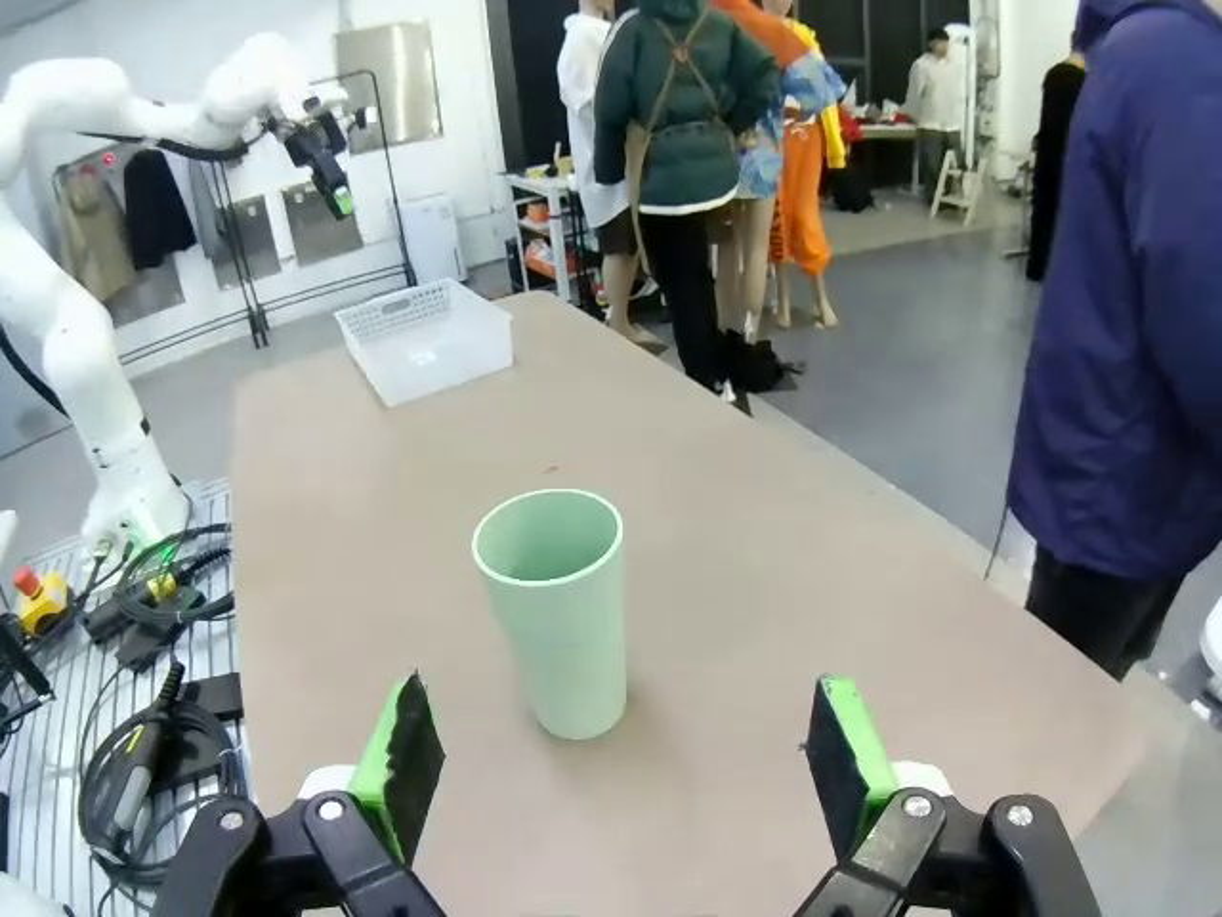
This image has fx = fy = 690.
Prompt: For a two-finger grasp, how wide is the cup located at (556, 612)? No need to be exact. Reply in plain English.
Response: 7 cm

